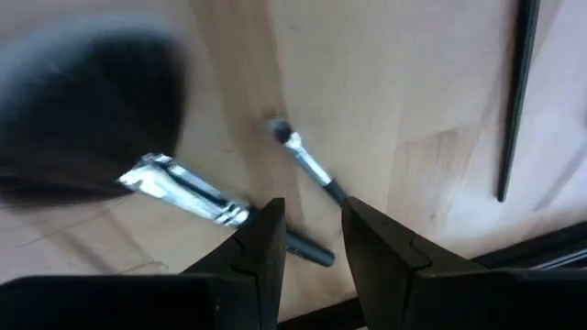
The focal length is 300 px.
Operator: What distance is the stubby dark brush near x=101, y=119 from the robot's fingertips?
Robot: 7.9 centimeters in a straight line.
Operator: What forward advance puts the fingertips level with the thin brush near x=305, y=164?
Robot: That'd be 2.4 centimeters.
